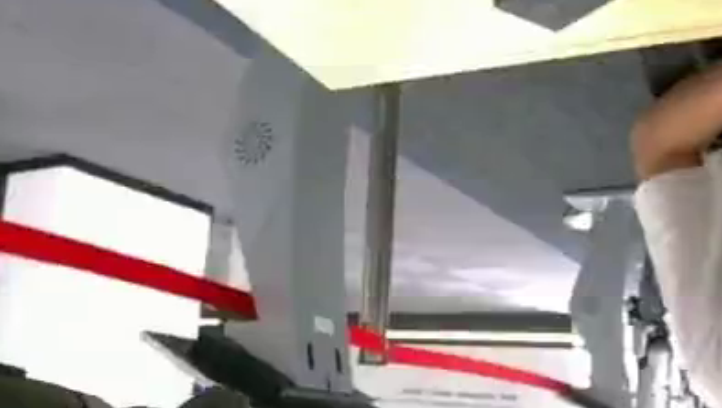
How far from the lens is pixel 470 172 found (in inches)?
136.58

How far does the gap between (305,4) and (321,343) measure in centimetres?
103.1

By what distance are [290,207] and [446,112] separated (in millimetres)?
1458

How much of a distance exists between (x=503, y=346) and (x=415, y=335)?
0.78 m

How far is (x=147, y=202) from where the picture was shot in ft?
12.53

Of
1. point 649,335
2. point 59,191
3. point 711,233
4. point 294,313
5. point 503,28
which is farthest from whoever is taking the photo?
point 59,191

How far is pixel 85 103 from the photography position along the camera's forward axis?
2.76 metres

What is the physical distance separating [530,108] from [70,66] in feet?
4.96

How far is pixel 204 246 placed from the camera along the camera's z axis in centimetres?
414.2

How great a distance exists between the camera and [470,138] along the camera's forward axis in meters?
3.07

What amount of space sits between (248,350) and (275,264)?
0.17m

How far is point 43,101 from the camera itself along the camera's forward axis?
2.78 meters

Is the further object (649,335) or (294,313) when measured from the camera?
(649,335)

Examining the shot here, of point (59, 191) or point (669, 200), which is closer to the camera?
point (669, 200)

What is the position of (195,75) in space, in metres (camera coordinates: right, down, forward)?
(-0.525, -0.404, 2.512)

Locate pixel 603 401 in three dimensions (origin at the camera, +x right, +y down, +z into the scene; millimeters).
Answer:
(1023, 838, 3339)

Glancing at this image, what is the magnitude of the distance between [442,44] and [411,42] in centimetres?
2.2

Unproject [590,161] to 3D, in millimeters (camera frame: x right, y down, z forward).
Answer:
(926, -168, 3241)

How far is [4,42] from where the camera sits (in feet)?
7.59

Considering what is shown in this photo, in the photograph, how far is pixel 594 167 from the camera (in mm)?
3306

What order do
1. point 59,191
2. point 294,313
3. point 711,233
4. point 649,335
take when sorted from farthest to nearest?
point 59,191 → point 649,335 → point 294,313 → point 711,233

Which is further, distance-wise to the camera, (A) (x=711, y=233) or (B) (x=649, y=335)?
(B) (x=649, y=335)

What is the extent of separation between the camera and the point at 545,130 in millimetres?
2940
